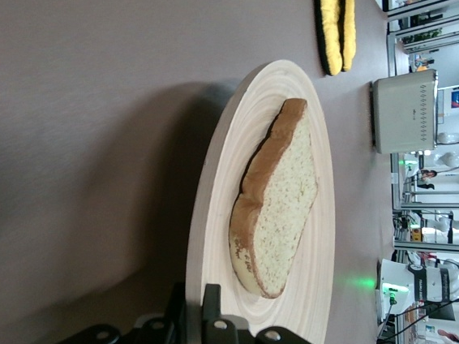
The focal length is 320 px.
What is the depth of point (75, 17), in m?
0.15
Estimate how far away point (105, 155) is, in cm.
16.3
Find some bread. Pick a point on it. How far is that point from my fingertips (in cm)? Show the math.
Where the fingertips would meet: at (196, 313), depth ≈ 16.4 cm
Bread: at (275, 199), depth ≈ 22.3 cm
Forward = object depth - fingertip depth = 22.3 - 16.4 = 5.9 cm
Right of the fingertips ≈ 5.2 cm
Down from the fingertips ≈ -5.9 cm
Total distance = √(forward² + right² + down²) = √(5.9² + 5.2² + (-5.9)²) = 9.8 cm
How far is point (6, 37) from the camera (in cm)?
12.4
